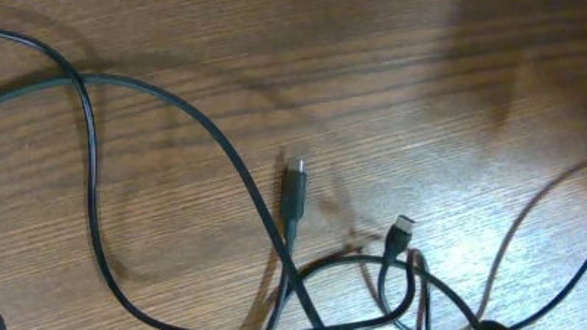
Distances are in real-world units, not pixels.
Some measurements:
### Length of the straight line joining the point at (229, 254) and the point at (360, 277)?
About 76 millimetres

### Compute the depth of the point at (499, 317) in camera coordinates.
About 302 millimetres

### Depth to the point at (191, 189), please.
About 225 millimetres

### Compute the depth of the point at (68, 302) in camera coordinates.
About 209 millimetres

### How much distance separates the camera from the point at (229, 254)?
About 235 millimetres

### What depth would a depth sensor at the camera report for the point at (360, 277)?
About 263 millimetres

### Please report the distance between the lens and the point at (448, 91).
About 272 millimetres

